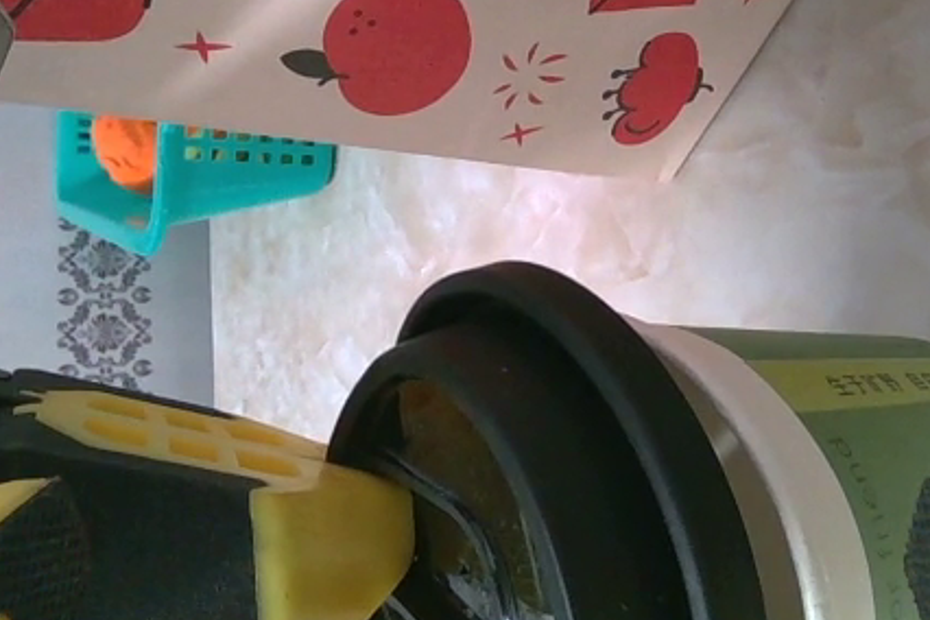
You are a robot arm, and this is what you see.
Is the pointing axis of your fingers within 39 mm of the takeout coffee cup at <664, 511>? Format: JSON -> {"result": true}
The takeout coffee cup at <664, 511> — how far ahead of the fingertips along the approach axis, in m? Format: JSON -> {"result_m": 0.007}
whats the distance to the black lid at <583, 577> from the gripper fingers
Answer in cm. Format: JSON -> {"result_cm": 1.5}
